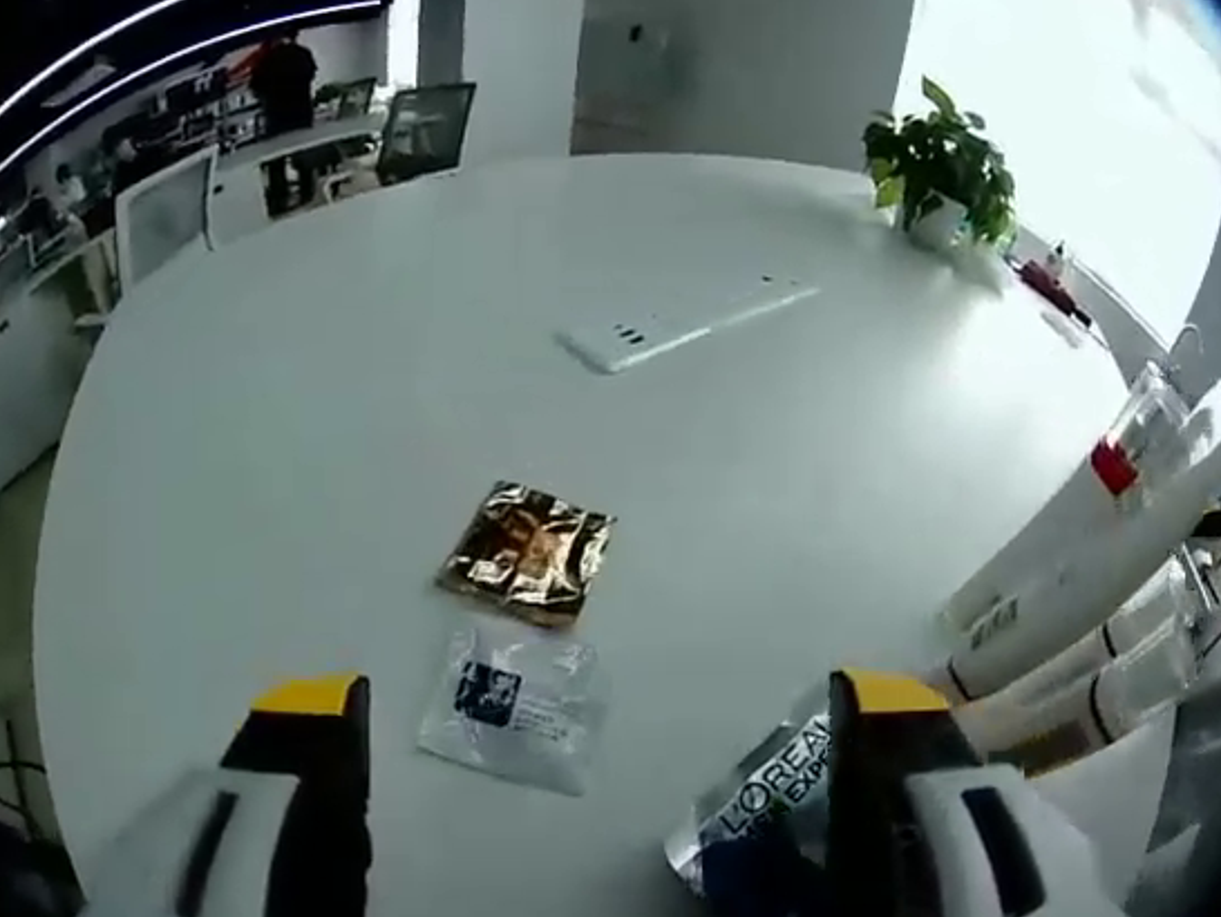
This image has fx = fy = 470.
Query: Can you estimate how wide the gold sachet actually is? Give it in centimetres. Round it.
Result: around 6 centimeters
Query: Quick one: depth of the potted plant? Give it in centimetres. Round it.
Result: around 56 centimeters
